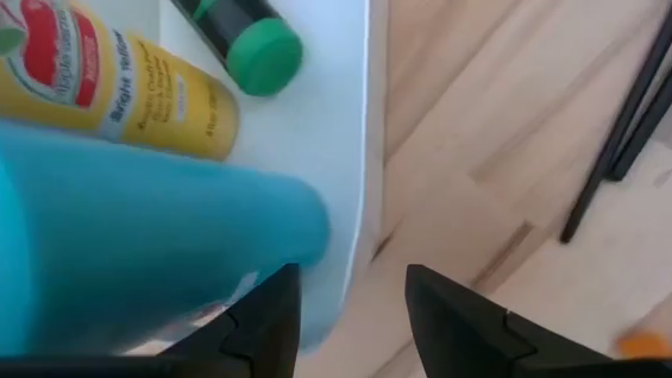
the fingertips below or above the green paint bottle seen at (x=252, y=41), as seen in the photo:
below
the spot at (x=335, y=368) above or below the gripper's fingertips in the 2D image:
below
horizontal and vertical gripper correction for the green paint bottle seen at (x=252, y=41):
left 1.5 inches and up 2.7 inches
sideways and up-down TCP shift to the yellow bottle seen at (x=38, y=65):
left 3.3 inches and up 2.3 inches
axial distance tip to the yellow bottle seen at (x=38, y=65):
0.4 inches
